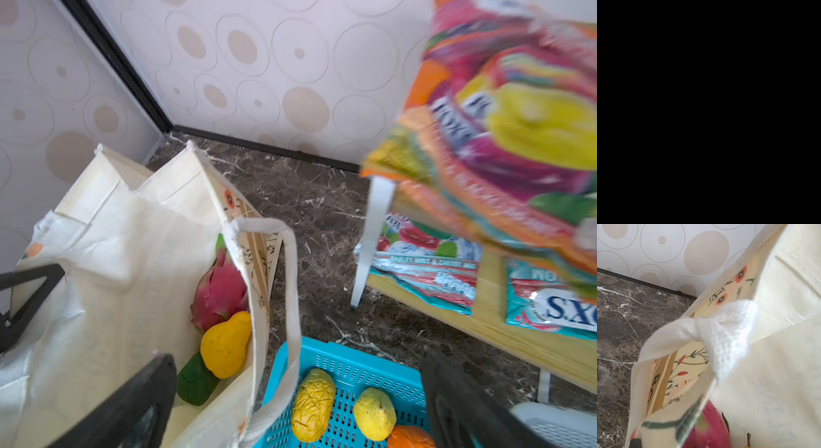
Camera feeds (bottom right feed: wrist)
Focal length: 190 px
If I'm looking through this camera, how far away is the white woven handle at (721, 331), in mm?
79 mm

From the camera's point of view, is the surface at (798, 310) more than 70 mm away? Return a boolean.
true

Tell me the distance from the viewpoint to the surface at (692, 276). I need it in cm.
52 cm

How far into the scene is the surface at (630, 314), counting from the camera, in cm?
39 cm

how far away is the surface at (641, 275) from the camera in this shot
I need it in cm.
49 cm

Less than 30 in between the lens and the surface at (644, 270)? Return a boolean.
true

